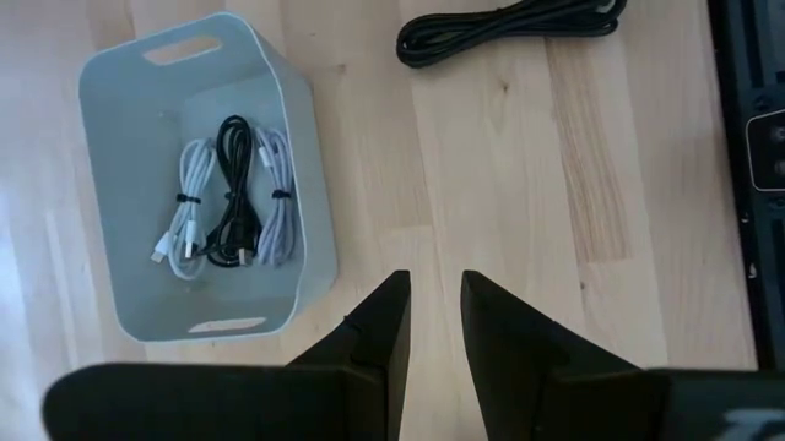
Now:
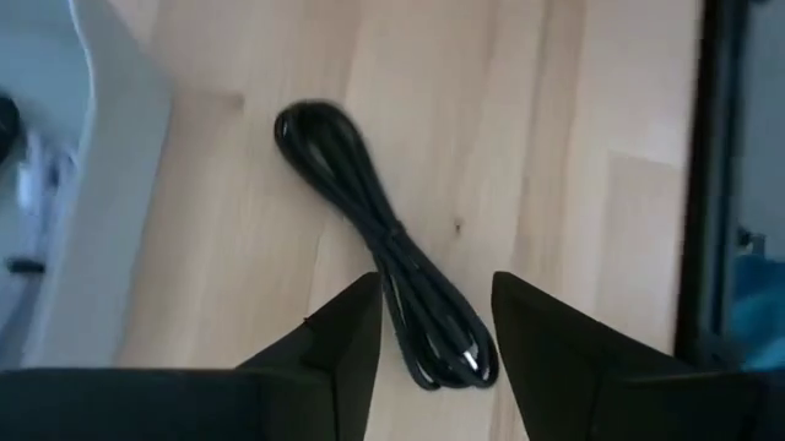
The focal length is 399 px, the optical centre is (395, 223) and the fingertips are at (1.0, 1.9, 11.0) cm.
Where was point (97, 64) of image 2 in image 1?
[278, 74]
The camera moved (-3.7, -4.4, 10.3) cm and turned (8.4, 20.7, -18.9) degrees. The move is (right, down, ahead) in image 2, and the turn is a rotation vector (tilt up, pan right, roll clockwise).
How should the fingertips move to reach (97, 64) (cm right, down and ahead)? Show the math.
Match in image 1: (278, 74)
Lens distortion: small
With the camera's turn undone = (278, 74) rotated by (-8.4, -20.7, 18.9) degrees = (166, 61)
Disparity in x = 166 - 97 = 69 px
Pixels from centre = 166 - 395 = -229 px
Depth = (focal length × move right - pixels from centre × move ahead) / disparity = (399 × (-3.7) - (-229) × 10.3) / 69 = (-1476.3 - (-2358.7)) / 69 = 882.4 / 69 = 12.8 cm
Right of the camera ≈ -9.7 cm
Down from the camera ≈ -5.2 cm
Offset = (right, down, depth) - fingertips = (-9.7, -5.2, 12.8) - (1.0, 1.9, 11.0) = (-10.7, -7.1, 1.8) cm
Is that point where the fingertips would close? no
